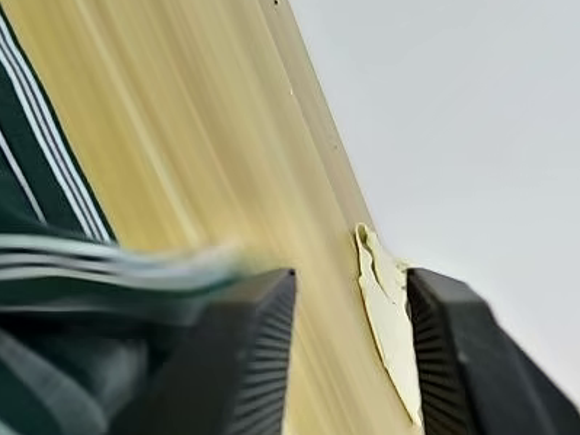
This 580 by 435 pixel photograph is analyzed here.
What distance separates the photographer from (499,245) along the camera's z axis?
0.514 metres

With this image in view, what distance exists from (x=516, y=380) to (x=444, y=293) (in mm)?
18

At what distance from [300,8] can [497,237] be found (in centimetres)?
35.1

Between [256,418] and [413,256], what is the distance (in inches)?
19.75

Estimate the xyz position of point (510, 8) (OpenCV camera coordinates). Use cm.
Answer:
(23.0, -21.6, 46.7)

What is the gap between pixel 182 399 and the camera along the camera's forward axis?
64 millimetres

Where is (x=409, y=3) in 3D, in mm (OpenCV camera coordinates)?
(129, -229, 489)

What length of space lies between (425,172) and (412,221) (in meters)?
0.061

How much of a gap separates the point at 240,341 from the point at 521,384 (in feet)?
0.142

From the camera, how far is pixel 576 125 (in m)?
0.474

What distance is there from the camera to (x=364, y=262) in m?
0.472

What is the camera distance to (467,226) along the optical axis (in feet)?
1.704

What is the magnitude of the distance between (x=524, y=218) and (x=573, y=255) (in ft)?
0.233

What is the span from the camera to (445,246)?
531mm

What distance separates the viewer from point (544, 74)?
472 millimetres

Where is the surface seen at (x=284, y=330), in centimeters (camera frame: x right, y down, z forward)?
(-0.1, 2.4, 9.0)

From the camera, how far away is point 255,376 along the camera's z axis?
2.74 inches

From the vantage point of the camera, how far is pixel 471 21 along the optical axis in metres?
0.477
